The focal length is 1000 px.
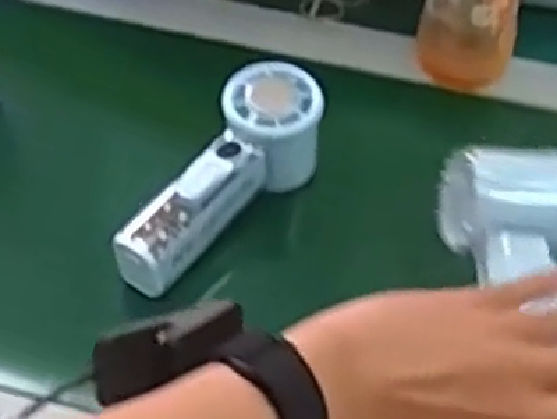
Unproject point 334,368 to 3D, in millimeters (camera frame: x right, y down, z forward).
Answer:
(23, 63, 400)

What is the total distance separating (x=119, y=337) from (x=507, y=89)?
0.402 m

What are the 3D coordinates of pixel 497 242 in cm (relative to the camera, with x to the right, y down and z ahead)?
(11.0, 1.7, 49.8)

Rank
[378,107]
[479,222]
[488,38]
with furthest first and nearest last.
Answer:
[378,107]
[488,38]
[479,222]

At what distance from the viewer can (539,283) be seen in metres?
0.481

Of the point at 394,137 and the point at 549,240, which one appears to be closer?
the point at 549,240

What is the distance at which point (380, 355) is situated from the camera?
0.413 m

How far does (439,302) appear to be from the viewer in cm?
44.1

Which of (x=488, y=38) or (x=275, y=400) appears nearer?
(x=275, y=400)

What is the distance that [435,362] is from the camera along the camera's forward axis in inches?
16.66

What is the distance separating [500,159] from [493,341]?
11.0 cm

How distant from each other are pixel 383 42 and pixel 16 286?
51.5 cm

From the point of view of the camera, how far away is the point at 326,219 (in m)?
0.785

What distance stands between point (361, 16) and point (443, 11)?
105mm

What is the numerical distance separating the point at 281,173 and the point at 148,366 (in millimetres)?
229

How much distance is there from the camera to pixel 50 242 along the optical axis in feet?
3.357

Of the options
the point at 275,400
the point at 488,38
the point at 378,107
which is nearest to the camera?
the point at 275,400

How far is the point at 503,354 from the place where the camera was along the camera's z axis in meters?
0.438

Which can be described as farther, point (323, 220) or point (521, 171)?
point (323, 220)

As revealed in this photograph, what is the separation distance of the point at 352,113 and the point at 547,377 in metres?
0.371

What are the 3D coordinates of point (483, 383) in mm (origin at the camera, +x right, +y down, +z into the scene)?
(88, 75, 427)

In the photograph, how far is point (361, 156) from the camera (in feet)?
2.546

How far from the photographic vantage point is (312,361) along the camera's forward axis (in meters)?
0.393
